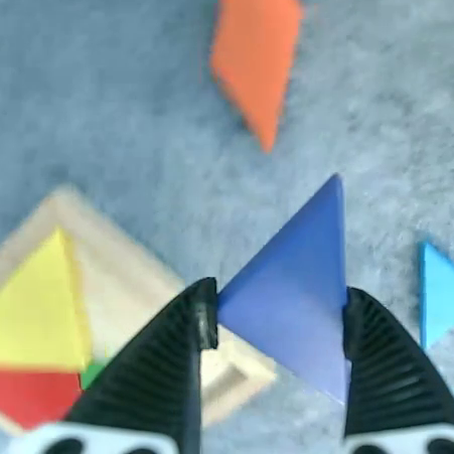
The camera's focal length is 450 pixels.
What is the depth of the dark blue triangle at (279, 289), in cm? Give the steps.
Actual size: about 3.2 cm
Edges: (223, 291), (346, 288)
Apparent size = sqrt((346 - 223)^2 + (291 - 288)^2) = 123 px
Depth = focal length * actual size / apparent size = 450 * 3.2 / 123 = 11.7 cm
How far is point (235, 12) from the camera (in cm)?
14.5
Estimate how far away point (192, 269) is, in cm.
19.1
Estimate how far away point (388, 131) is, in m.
0.169
